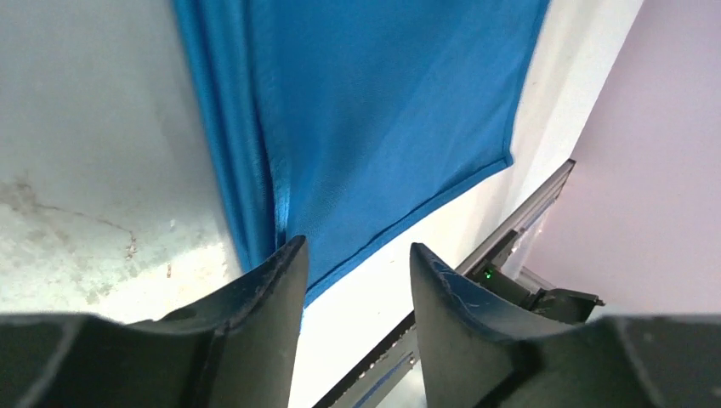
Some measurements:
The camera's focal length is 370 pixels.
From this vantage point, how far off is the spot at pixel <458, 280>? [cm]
Roughly 10.0 cm.
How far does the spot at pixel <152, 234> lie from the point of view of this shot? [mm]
Roughly 118 mm.
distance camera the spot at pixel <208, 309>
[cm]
Roughly 7.8 cm.
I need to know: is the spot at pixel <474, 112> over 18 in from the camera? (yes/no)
No.
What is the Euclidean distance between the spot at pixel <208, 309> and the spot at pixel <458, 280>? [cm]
Roughly 6.3 cm.
